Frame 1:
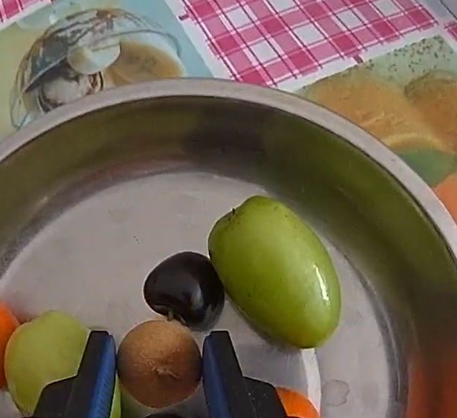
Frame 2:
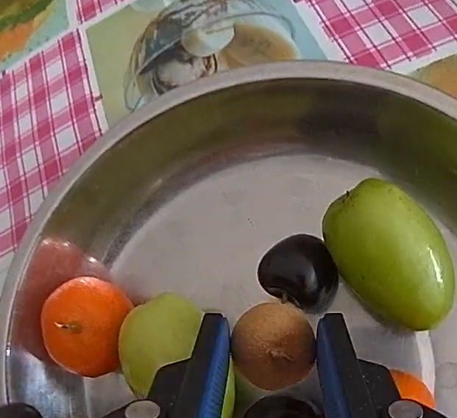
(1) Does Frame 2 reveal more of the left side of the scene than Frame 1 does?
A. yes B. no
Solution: A. yes
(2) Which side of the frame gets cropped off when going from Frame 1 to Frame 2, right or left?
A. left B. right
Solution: B. right
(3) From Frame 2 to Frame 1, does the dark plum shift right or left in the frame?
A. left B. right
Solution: A. left
